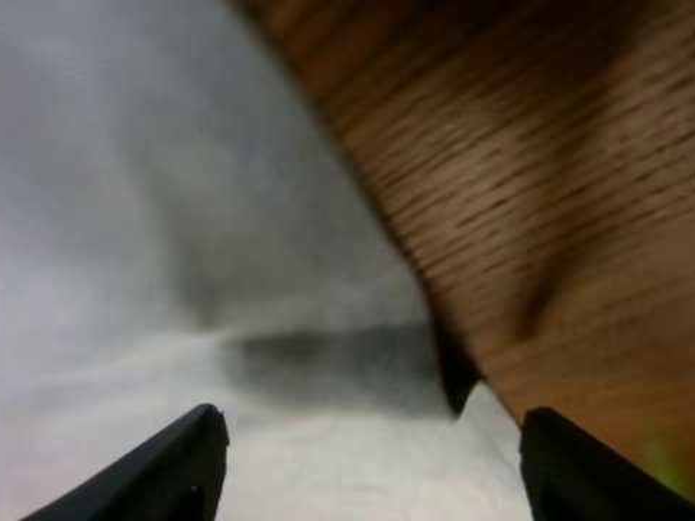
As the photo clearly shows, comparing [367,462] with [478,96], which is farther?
[367,462]

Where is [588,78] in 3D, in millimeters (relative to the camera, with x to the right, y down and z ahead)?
(32, -24, 61)

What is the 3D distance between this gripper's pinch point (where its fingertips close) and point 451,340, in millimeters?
28

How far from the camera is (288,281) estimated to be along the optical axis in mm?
100

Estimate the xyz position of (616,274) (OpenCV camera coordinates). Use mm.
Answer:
(51, 3, 86)

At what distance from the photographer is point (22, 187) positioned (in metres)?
0.090

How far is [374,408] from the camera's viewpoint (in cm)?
13.6

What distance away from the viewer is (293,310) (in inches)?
4.20

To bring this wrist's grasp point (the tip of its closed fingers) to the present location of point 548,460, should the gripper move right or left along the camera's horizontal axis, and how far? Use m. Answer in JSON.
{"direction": "right", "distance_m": 0.030}

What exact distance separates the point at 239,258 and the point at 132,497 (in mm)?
47

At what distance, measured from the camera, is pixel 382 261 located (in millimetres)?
91

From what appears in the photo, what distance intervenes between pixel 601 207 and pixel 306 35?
54 mm

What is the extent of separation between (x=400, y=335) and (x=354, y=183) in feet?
0.143

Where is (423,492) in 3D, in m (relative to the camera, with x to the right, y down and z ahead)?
(0.030, 0.092, 0.184)

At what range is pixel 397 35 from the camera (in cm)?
6.1

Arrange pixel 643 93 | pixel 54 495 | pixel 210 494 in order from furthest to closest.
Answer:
1. pixel 54 495
2. pixel 210 494
3. pixel 643 93

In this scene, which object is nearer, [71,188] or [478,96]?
[478,96]

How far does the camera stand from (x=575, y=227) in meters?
0.079

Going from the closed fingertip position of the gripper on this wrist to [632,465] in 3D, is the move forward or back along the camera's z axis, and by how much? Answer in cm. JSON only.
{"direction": "back", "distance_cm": 2.9}

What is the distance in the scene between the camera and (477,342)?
10.7 centimetres

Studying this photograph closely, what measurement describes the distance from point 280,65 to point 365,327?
62 millimetres

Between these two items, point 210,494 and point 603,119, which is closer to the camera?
point 603,119

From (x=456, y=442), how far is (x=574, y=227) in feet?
0.302

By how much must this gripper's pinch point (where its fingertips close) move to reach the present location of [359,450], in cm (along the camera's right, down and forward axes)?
(-0.1, 3.1, 6.5)

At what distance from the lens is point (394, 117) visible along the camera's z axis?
6.9 centimetres

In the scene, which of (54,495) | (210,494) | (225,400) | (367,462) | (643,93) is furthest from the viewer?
(54,495)

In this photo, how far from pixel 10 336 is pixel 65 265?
1.77 inches
